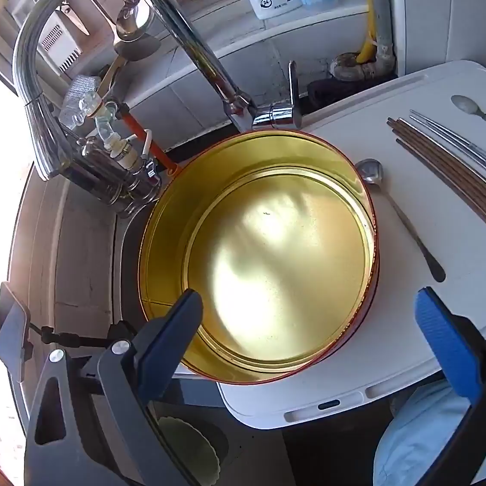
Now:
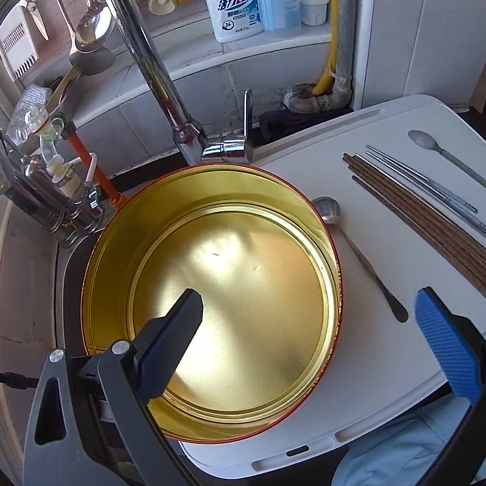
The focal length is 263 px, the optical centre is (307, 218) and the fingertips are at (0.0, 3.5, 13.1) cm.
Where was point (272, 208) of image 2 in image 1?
[320, 170]
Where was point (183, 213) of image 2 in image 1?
[235, 178]
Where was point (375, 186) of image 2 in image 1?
[418, 149]
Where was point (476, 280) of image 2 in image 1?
out of view
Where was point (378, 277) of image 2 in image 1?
[419, 238]
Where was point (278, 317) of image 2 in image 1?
[322, 272]
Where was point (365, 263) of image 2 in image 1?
[407, 223]
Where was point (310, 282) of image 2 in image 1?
[354, 239]
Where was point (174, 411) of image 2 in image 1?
[218, 360]
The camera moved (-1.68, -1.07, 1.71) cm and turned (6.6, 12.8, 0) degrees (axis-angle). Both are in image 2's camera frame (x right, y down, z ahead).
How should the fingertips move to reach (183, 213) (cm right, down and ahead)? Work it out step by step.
Match in image 1: (235, 178)
Lens distortion: too large to triangulate
Depth ≈ 31.8 cm
Right of the camera ≈ -16.2 cm
Down from the camera ≈ -0.7 cm
From the fingertips = (right, down, depth) - fingertips = (-16.2, -0.7, 31.8) - (0.0, 3.5, 13.1) = (-16.2, -4.2, 18.7) cm
If I closed now, would that point be between the fingertips? no
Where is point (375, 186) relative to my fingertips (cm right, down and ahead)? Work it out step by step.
Match in image 1: (418, 149)
Lens distortion: too large to triangulate
Depth ≈ 33.0 cm
Right of the camera ≈ 8.8 cm
Down from the camera ≈ -4.2 cm
From the fingertips = (right, down, depth) - fingertips = (8.8, -4.2, 33.0) - (0.0, 3.5, 13.1) = (8.8, -7.7, 19.9) cm
If I closed now, would that point be between the fingertips? no
